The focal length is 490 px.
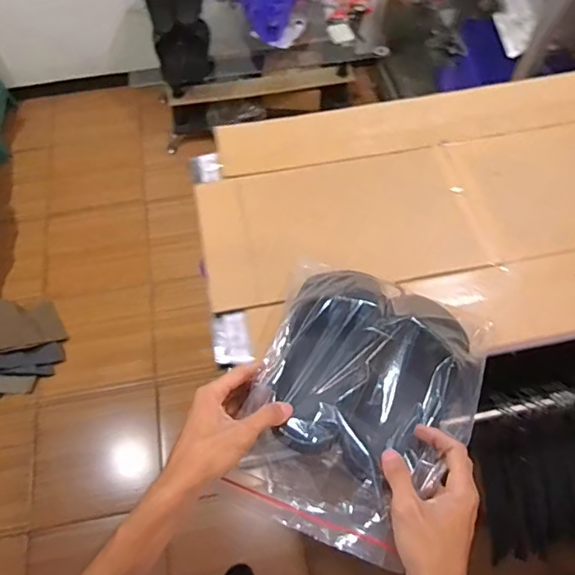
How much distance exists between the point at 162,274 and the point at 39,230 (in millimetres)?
503

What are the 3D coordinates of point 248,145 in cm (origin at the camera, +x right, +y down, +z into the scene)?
(-6.7, -24.6, 86.4)

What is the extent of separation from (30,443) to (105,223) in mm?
834

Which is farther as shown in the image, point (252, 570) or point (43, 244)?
point (43, 244)

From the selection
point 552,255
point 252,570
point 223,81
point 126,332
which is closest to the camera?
point 552,255

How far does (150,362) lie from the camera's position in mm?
1699

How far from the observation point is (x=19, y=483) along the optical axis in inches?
58.96

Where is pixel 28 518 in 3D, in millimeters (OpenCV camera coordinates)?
(-765, 684, 1452)

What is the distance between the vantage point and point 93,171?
83.78 inches

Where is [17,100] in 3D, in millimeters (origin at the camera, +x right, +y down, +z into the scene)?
(-1224, -846, 2271)

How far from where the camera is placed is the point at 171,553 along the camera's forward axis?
139.9cm

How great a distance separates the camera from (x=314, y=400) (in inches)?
19.82

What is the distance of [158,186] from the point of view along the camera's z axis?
6.787 ft

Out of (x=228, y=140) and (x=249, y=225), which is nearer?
(x=249, y=225)

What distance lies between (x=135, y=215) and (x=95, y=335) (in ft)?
1.693

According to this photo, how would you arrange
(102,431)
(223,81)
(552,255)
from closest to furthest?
(552,255) < (102,431) < (223,81)

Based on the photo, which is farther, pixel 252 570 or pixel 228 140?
pixel 252 570

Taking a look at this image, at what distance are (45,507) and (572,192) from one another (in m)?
1.583

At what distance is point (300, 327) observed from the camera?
0.545 meters

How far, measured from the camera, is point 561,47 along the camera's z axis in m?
1.222

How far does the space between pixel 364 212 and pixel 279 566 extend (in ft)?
3.575

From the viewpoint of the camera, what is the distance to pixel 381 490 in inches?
17.86

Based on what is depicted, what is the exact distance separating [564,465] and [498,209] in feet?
1.469
